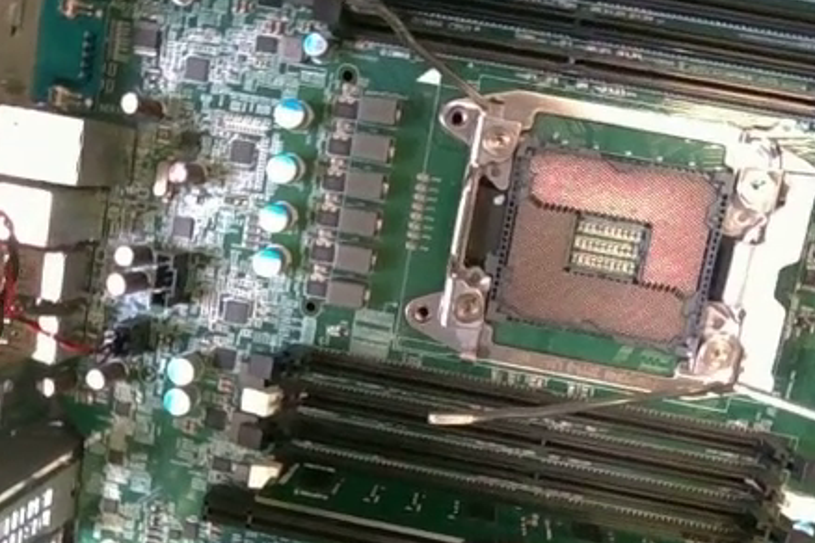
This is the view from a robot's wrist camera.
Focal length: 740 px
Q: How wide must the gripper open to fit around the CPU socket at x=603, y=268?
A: about 3.4 inches
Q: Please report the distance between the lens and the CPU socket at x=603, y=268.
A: about 8.1 inches
